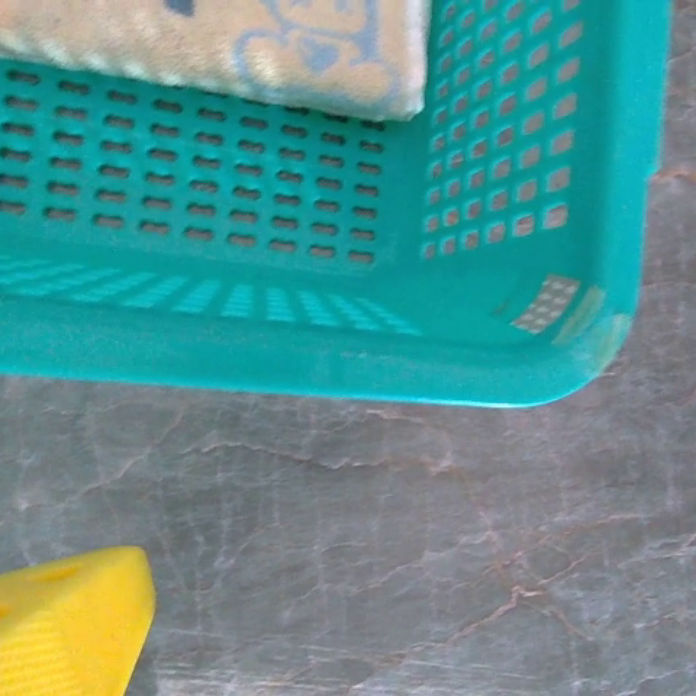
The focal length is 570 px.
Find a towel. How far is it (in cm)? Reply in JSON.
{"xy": [341, 57], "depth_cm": 19.2}
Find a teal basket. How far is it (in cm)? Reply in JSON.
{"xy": [187, 238], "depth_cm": 20.8}
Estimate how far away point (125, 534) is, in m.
0.20
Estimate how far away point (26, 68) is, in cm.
19.3
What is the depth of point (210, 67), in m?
0.18
